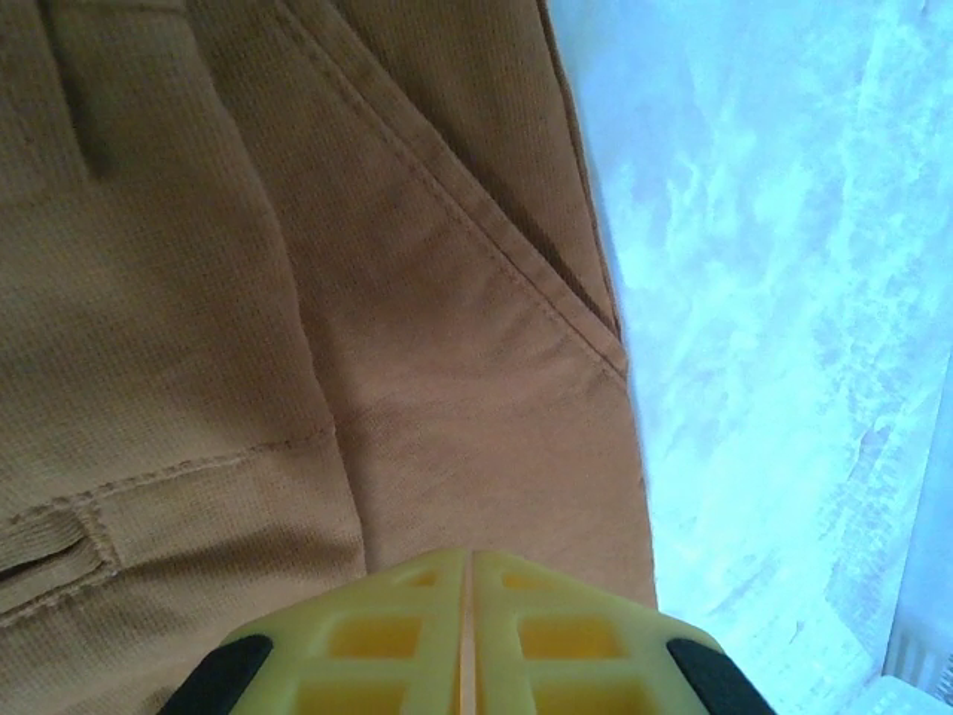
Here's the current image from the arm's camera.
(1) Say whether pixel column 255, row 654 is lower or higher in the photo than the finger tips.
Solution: Lower.
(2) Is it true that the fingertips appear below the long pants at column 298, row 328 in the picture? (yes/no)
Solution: Yes.
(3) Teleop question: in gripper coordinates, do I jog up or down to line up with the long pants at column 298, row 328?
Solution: up
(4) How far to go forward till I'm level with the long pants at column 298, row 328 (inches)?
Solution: 1.1
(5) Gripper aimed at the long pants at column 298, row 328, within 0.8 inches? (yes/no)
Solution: No.
